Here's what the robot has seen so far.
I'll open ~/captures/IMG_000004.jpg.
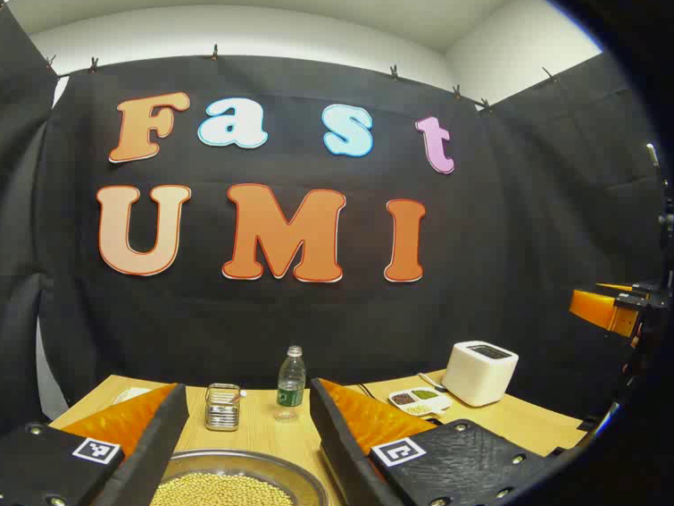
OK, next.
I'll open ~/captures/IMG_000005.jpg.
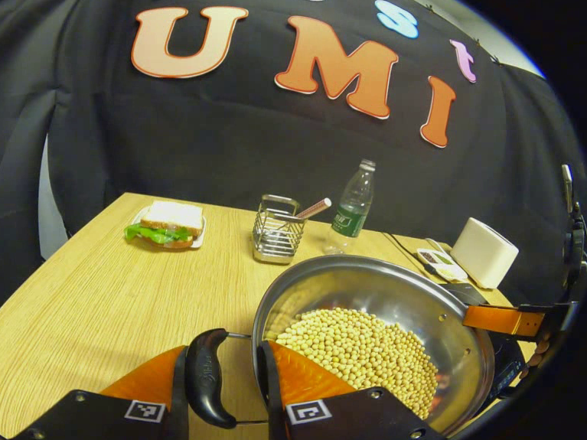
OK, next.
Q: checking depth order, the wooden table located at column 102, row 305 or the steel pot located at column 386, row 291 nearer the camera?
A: The wooden table
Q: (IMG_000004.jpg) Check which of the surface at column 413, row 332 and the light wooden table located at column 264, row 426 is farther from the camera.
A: The surface at column 413, row 332
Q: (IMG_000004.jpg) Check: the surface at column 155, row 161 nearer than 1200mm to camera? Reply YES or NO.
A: YES
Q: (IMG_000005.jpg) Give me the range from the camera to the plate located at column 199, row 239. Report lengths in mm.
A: About 413mm
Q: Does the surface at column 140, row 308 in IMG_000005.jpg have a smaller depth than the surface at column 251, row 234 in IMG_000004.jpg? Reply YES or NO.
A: YES
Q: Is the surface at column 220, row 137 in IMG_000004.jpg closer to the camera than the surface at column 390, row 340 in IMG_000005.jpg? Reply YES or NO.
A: NO
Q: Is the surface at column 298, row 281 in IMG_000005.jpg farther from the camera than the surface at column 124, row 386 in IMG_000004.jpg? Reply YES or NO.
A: NO
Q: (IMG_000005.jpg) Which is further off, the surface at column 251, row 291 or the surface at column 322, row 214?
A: The surface at column 322, row 214
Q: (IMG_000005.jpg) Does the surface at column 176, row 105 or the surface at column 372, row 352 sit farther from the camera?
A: The surface at column 176, row 105
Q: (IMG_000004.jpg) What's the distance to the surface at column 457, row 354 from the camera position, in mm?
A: About 738mm
